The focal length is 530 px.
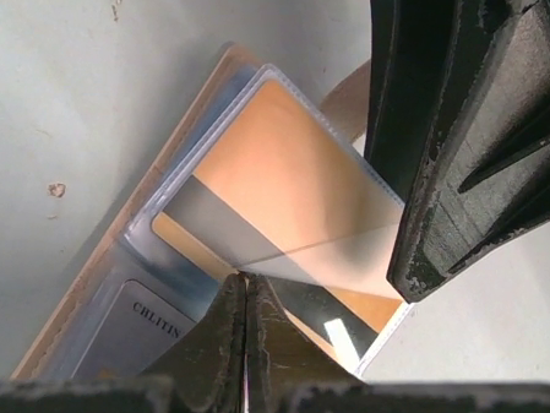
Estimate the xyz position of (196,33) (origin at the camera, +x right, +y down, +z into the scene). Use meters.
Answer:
(-0.026, -0.056, 0.171)

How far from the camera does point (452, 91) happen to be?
130mm

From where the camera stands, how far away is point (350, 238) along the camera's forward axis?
168mm

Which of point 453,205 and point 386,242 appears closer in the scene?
point 453,205

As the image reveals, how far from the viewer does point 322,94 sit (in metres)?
0.208

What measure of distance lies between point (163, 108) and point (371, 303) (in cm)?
9.1

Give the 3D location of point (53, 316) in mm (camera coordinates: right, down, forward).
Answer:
(-54, 27, 125)

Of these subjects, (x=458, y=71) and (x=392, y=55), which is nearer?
(x=458, y=71)

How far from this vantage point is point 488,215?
0.482ft

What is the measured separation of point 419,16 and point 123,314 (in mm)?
117

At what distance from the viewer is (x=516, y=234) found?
15.0cm

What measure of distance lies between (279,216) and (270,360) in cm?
7.6

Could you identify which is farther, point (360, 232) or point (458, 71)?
point (360, 232)

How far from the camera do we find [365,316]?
174 millimetres

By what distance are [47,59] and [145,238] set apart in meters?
0.053

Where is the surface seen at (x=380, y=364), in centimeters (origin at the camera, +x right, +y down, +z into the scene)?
(4.0, 6.1, 20.3)

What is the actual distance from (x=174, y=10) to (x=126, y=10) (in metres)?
0.017

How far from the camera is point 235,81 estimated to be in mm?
178

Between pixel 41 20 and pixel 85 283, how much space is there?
7.0 cm

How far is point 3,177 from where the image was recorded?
0.124 meters

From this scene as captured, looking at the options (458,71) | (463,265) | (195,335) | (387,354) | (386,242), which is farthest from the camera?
(387,354)

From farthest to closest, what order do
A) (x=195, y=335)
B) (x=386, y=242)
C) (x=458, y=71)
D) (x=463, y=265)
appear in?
(x=386, y=242)
(x=463, y=265)
(x=458, y=71)
(x=195, y=335)

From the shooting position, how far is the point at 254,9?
190 mm
